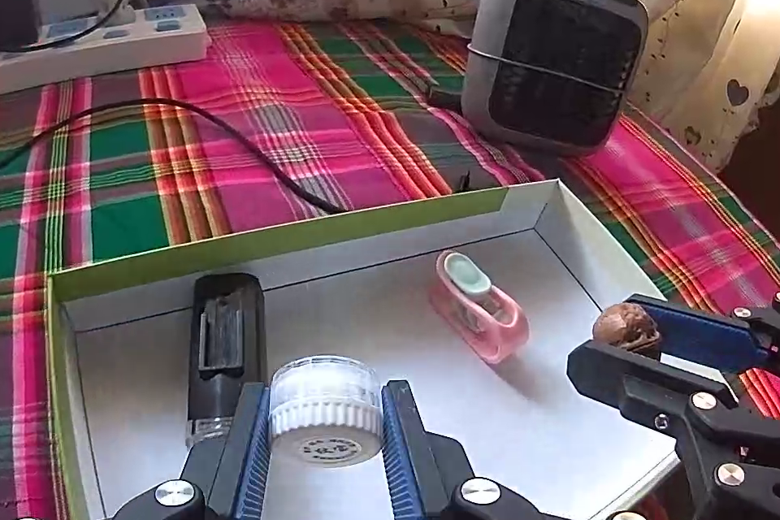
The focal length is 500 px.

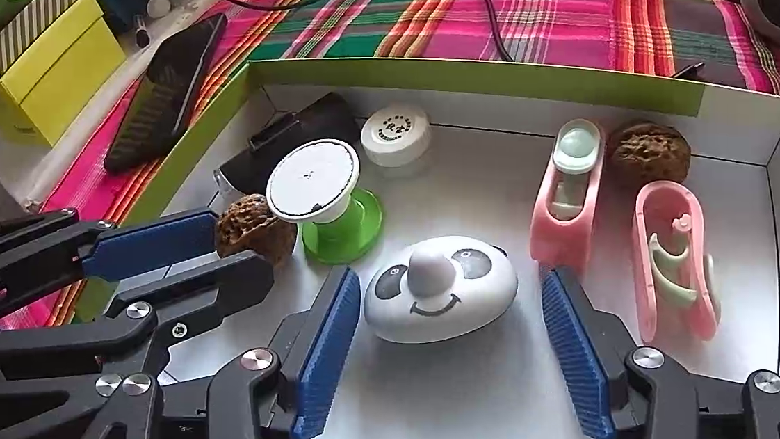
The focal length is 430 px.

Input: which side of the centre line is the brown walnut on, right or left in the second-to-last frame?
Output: right
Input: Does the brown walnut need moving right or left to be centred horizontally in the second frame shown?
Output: right
